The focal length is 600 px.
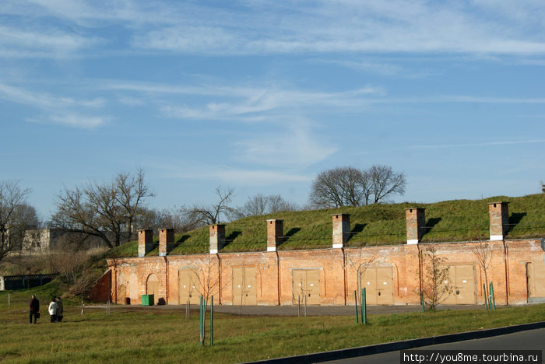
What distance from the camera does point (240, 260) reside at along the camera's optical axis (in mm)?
41750

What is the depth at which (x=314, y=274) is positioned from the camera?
38.3m

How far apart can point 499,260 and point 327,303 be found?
35.5ft

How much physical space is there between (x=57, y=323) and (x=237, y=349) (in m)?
17.8

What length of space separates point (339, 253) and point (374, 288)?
3.05 metres

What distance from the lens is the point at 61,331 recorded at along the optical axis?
23469mm

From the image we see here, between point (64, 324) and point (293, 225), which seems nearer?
point (64, 324)

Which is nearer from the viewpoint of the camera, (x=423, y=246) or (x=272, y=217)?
(x=423, y=246)

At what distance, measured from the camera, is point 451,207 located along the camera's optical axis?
141 feet

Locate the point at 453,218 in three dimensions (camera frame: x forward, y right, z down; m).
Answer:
(35.38, 10.61, 2.12)

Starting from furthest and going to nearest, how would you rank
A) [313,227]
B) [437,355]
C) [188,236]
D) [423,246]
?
[188,236]
[313,227]
[423,246]
[437,355]

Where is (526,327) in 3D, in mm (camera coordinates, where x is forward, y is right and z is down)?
(16750, 7055, 4030)

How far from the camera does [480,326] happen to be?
1652 centimetres

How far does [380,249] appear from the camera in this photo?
118ft

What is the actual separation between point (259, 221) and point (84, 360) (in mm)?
38903

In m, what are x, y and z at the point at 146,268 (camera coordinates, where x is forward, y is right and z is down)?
(46.81, -9.75, 6.73)

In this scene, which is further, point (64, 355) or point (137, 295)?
point (137, 295)

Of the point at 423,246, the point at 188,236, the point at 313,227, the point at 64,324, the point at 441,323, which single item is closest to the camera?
the point at 441,323

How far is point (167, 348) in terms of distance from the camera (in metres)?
14.6

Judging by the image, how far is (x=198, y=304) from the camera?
144ft

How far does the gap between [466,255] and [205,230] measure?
22057mm

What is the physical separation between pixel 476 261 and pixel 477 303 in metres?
2.27

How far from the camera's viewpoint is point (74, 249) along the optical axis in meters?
67.4
